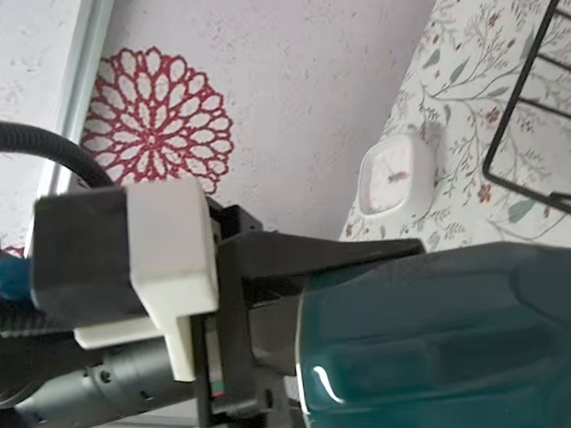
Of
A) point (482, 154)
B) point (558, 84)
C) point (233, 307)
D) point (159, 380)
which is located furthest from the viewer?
point (482, 154)

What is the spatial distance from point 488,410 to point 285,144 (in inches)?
23.16

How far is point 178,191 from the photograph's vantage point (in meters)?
0.157

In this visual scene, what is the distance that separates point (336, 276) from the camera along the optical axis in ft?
0.628

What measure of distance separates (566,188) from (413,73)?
0.984ft

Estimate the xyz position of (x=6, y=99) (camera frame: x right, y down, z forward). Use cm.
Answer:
(-31.5, -12.0, 61.0)

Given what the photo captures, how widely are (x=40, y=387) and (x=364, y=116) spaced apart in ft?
1.883

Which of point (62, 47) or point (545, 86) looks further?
point (62, 47)

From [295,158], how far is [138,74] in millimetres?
228

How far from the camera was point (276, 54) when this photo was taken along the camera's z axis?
0.660 m

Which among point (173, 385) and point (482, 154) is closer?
point (173, 385)

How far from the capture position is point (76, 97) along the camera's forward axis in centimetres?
60.6

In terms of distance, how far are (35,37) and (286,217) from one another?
0.372m

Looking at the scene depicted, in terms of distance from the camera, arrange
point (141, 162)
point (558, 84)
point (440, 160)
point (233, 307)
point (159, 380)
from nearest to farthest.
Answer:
point (233, 307) → point (159, 380) → point (558, 84) → point (440, 160) → point (141, 162)

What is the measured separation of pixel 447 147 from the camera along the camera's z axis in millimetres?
530

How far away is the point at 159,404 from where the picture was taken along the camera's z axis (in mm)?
242

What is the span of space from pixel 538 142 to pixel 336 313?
337 mm

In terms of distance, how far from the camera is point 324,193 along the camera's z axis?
2.457 ft

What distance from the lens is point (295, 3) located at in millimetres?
642

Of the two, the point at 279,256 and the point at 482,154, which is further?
the point at 482,154

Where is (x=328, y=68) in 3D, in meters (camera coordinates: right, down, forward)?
(0.063, -0.186, 0.682)

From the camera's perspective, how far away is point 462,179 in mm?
493

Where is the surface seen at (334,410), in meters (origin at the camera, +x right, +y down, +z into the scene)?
(0.016, 0.059, 0.151)
